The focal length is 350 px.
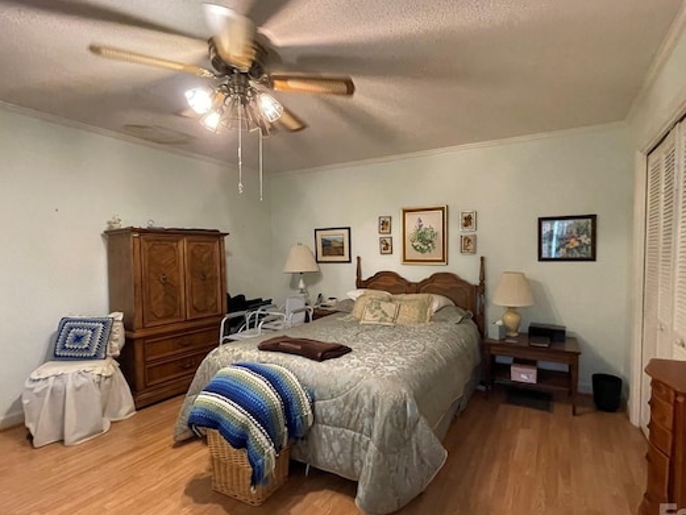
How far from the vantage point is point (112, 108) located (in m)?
3.01

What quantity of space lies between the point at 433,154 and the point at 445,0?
236 cm

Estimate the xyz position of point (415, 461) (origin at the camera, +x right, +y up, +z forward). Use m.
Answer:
(0.40, -1.11, 1.83)

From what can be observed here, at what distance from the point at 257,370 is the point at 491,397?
7.68ft

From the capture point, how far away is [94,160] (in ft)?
11.4

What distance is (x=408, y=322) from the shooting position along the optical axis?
3259 mm

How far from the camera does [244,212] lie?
4867 millimetres

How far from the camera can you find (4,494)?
2.20 m

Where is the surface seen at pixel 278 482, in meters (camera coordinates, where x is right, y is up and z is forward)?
(-0.37, -1.32, 2.04)

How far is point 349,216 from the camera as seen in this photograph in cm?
453

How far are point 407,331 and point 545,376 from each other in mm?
1406

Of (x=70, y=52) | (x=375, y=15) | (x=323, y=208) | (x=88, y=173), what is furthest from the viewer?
(x=323, y=208)

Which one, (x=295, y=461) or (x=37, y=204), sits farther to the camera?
(x=37, y=204)

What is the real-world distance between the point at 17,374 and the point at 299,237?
308 cm

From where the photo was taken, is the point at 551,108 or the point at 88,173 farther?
the point at 88,173

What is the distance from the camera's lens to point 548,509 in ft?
5.71

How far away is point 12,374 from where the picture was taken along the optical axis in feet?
10.0

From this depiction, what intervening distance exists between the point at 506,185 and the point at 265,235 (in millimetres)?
3302

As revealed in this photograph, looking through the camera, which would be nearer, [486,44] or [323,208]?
[486,44]

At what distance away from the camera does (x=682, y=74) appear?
1665 millimetres

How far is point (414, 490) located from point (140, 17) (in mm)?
2821

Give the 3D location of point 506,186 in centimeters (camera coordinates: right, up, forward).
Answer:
(172, 74, 349)

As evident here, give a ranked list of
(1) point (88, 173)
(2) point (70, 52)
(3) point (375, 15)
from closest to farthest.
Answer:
1. (3) point (375, 15)
2. (2) point (70, 52)
3. (1) point (88, 173)
